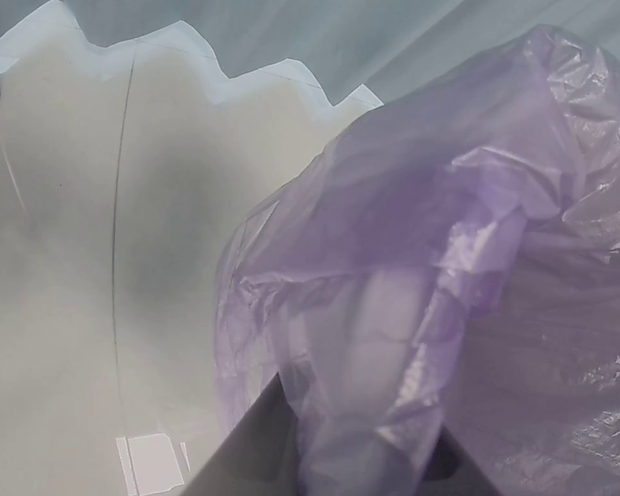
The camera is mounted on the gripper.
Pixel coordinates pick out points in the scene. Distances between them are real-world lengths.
the point at 103,333 / the point at 156,386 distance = 0.083 m
camera range to the point at 76,328 = 0.327 m
depth reading for the point at 154,153 = 0.419 m
the point at 103,333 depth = 0.343 m
closest between the point at 154,126 and the point at 156,386 = The point at 156,386
